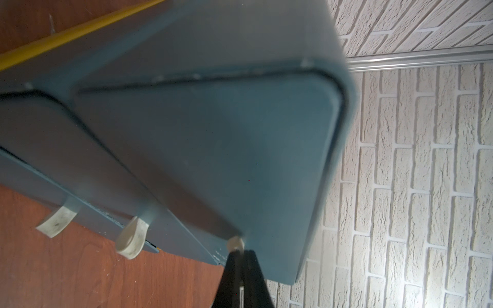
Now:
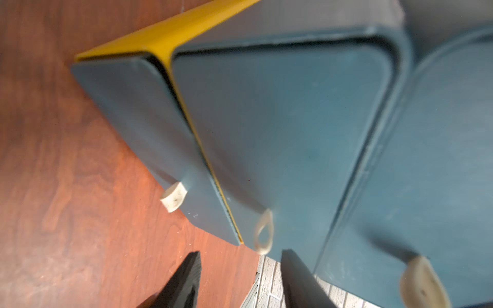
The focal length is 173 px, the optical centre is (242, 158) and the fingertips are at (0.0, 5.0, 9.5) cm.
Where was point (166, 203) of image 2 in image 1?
[44, 229]
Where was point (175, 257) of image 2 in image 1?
[99, 276]
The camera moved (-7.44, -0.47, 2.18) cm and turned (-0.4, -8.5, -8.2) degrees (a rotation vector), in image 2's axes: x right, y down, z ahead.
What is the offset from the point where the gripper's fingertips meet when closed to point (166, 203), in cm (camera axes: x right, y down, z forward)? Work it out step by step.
Match in image 1: (44, 229)
Lens distortion: small
Corrected for the turn = (44, 229) rotated by (0.4, 8.5, 8.2) degrees = (89, 195)
Shift in x = 89 − 166 = -77 px
Pixels from centre = 89 − 242 = -153 px
Depth = (focal length × move right − pixels from centre × move ahead) / shift = (173 × (-7.44) − (-153) × 2.18) / (-77) = (-1287.12 − (-333.54)) / (-77) = -953.58 / (-77) = 12.4 cm
Right of the camera ≈ -5.4 cm
Down from the camera ≈ 3.0 cm
From the fingertips = (right, down, depth) − fingertips = (-5.4, 3.0, 12.4) − (0.0, 5.0, 9.5) = (-5.4, -2.0, 2.9) cm
If I closed now, would that point be between the fingertips? no
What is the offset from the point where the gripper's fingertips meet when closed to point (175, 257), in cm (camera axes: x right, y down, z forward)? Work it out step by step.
Match in image 1: (99, 276)
Lens distortion: small
Corrected for the turn = (99, 276) rotated by (0.4, 8.5, 8.2) degrees = (125, 244)
Shift in x = 125 − 175 = -50 px
Pixels from centre = 125 − 242 = -117 px
Depth = (focal length × move right − pixels from centre × move ahead) / shift = (173 × (-7.44) − (-117) × 2.18) / (-50) = (-1287.12 − (-255.06)) / (-50) = -1032.06 / (-50) = 20.6 cm
Right of the camera ≈ -8.0 cm
Down from the camera ≈ 11.1 cm
From the fingertips = (right, down, depth) − fingertips = (-8.0, 11.1, 20.6) − (0.0, 5.0, 9.5) = (-8.0, 6.1, 11.1) cm
If I closed now, would that point be between the fingertips? no
